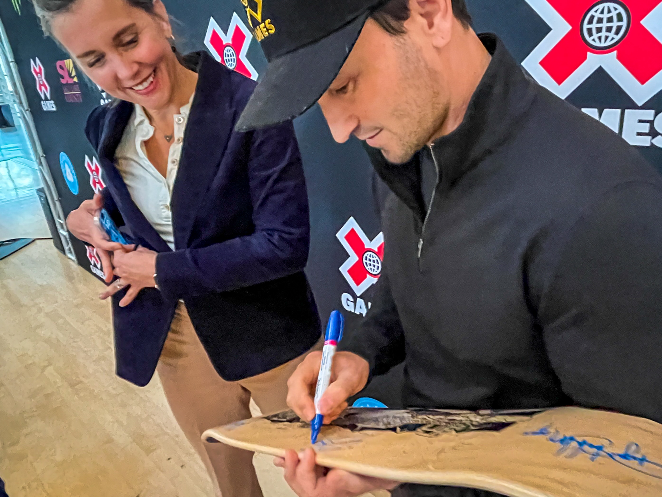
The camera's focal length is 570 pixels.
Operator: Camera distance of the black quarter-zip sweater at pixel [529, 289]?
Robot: Roughly 637 mm.
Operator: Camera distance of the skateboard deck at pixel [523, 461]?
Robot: Roughly 523 mm.
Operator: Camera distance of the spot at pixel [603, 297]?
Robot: Roughly 583 mm.
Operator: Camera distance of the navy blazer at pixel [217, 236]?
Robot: Roughly 1053 mm.
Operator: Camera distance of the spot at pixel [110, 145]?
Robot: Roughly 1077 mm.
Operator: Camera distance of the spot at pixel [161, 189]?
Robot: Roughly 1066 mm.
